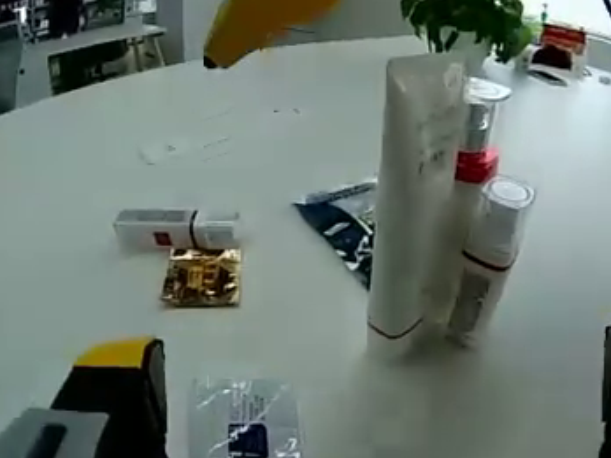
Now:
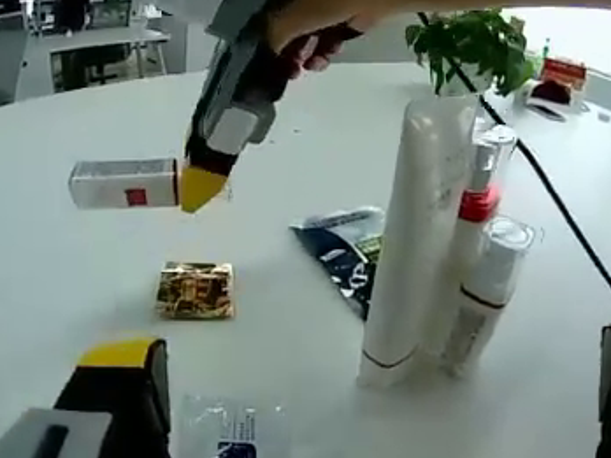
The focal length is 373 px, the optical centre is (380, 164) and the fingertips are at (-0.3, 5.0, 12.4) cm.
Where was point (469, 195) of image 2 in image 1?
[465, 155]
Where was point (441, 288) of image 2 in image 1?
[441, 252]
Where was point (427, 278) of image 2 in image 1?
[426, 241]
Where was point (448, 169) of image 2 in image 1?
[439, 128]
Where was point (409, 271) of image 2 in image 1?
[407, 235]
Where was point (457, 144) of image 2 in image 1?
[446, 102]
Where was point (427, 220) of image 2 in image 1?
[420, 181]
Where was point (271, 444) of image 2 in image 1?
[280, 424]
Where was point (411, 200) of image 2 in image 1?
[402, 161]
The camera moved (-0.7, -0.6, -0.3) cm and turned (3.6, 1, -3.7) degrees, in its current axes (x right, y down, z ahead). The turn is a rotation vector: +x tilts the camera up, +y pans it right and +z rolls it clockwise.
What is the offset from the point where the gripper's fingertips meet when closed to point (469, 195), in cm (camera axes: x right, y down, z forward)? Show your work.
Match in image 1: (465, 155)
Lens distortion: too large to triangulate
Depth ≈ 19.8 cm
Right of the camera = (x − centre x) × depth ÷ focal length = (469 − 380) × 19.8 ÷ 373 = 4.7 cm
Down from the camera = (y − centre y) × depth ÷ focal length = (195 − 164) × 19.8 ÷ 373 = 1.6 cm
From the fingertips = (right, down, depth) − fingertips = (4.7, 1.6, 19.8) − (-0.3, 5.0, 12.4) = (5.0, -3.4, 7.4) cm
Is that point where the fingertips would close? no
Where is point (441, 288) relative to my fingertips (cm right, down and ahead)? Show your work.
Match in image 1: (441, 252)
Lens distortion: too large to triangulate
Depth ≈ 21.0 cm
Right of the camera ≈ 3.6 cm
Down from the camera ≈ 7.4 cm
From the fingertips = (right, down, depth) − fingertips = (3.6, 7.4, 21.0) − (-0.3, 5.0, 12.4) = (3.9, 2.4, 8.6) cm
Is that point where the fingertips would close? no
